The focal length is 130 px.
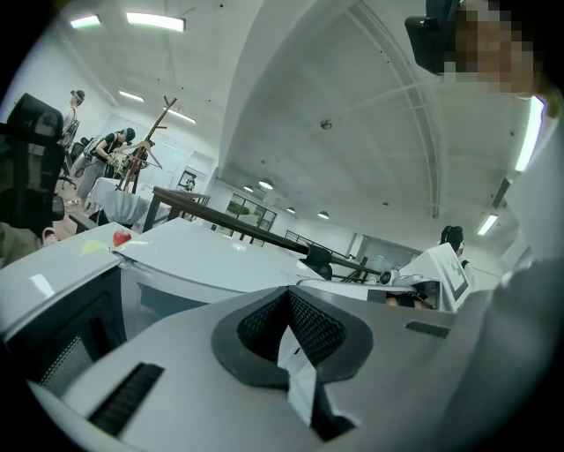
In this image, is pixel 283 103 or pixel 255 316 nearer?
pixel 255 316

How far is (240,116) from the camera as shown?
1.198 m

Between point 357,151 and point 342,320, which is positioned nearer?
point 342,320

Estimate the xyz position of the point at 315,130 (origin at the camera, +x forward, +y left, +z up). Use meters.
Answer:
(1.786, -0.560, 1.404)

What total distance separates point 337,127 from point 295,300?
2238 mm

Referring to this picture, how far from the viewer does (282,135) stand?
2080mm

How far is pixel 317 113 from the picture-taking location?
1507 millimetres

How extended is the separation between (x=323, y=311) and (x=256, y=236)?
0.789 m

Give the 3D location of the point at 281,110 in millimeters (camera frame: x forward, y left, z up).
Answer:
(1618, -25, 1615)

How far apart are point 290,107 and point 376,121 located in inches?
47.22

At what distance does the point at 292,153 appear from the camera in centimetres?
242.4

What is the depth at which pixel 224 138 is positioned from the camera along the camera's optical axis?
168.4 centimetres

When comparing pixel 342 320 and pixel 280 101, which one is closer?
pixel 342 320

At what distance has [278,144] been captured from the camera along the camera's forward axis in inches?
90.71

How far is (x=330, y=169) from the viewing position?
2501mm

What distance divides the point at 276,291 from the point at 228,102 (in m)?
1.587

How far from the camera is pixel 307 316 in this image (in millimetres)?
78
